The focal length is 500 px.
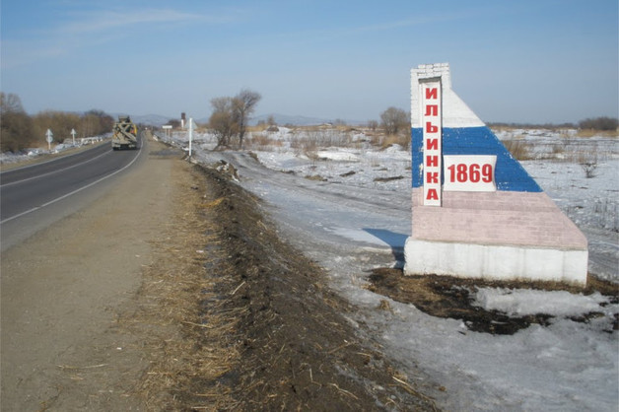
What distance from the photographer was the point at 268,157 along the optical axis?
38688mm

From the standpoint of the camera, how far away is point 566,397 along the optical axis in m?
4.20

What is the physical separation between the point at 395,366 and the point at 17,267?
5658 mm

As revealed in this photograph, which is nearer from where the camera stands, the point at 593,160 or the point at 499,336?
the point at 499,336

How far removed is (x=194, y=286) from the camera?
6.40m

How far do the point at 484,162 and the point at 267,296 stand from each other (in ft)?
12.7

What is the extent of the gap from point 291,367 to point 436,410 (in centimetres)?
114

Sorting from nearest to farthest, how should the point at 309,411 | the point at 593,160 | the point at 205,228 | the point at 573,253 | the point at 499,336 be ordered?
the point at 309,411 → the point at 499,336 → the point at 573,253 → the point at 205,228 → the point at 593,160

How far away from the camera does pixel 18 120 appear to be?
5144 cm

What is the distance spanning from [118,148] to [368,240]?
1763 inches

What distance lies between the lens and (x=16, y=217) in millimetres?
11711

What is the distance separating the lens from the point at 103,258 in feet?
25.0

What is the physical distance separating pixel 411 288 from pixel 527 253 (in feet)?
5.72

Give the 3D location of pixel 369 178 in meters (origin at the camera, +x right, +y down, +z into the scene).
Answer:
(2.85, -1.30, 23.97)

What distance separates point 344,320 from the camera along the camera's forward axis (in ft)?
18.4

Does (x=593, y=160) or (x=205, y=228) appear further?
(x=593, y=160)

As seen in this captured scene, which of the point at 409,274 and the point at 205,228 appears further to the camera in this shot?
the point at 205,228

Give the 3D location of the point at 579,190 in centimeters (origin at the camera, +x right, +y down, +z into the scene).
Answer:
(891, -50, 1656)

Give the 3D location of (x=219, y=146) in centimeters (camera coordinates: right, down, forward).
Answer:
(-894, -591, 4969)

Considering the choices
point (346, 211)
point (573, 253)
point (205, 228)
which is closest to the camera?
point (573, 253)

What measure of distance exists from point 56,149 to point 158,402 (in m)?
58.7

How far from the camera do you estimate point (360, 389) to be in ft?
12.3

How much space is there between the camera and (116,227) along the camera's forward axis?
10.1 m
